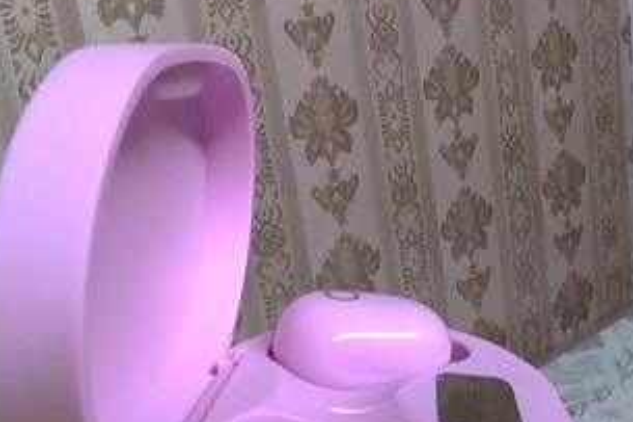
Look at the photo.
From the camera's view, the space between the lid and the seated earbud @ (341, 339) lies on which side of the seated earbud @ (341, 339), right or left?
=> left
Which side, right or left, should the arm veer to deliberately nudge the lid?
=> left
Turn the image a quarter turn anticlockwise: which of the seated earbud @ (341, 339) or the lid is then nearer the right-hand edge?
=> the seated earbud
